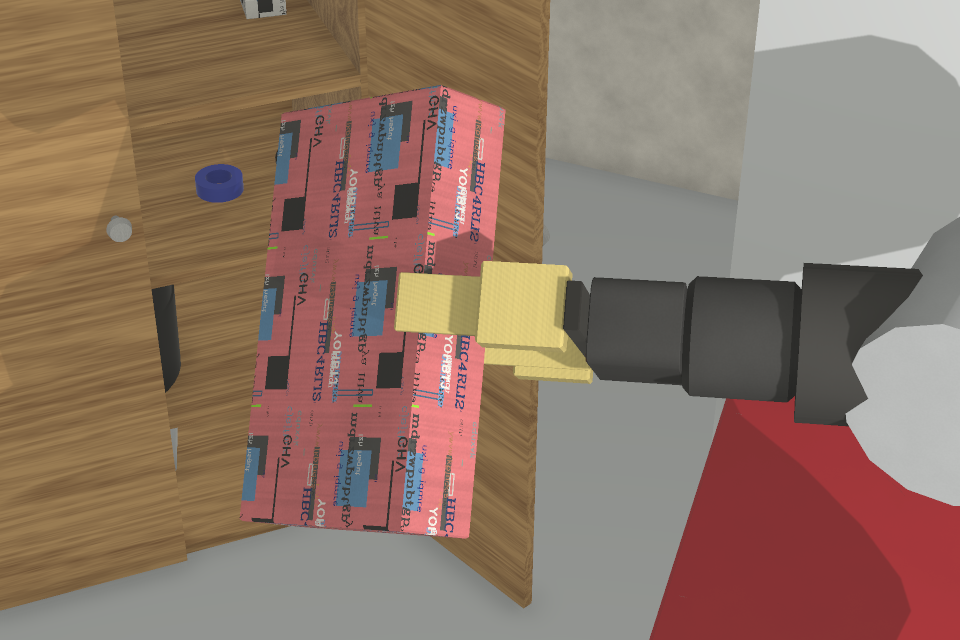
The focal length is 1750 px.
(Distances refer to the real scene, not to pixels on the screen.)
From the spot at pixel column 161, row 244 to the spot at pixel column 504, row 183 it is 0.45 metres.
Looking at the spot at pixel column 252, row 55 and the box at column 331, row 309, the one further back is the spot at pixel column 252, row 55.
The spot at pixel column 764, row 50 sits 0.93 metres from the camera.
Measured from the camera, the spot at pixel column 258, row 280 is 2.36 metres away.
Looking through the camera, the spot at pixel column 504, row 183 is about 1.84 metres away.
